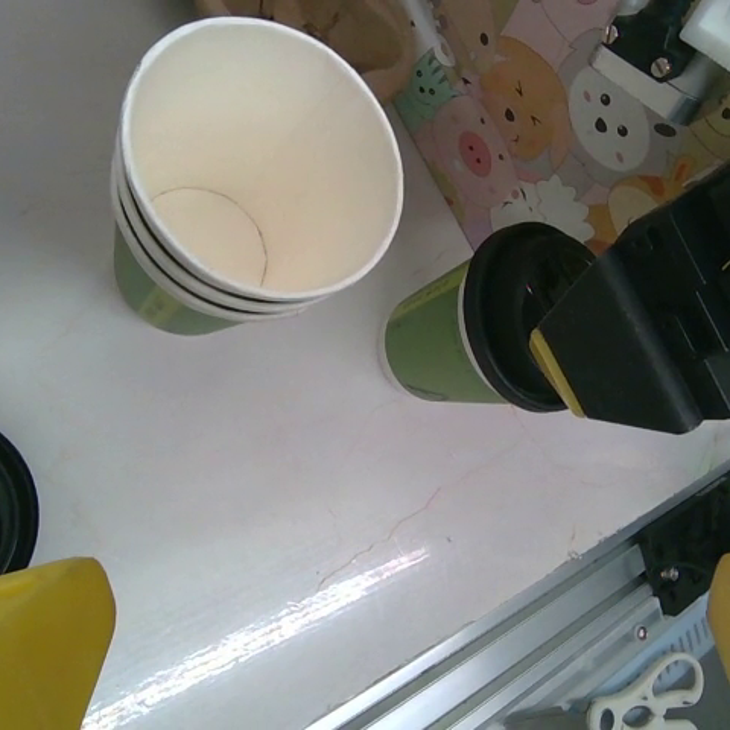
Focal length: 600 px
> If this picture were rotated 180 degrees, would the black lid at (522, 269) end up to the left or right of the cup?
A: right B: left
B
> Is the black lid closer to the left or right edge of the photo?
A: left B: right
B
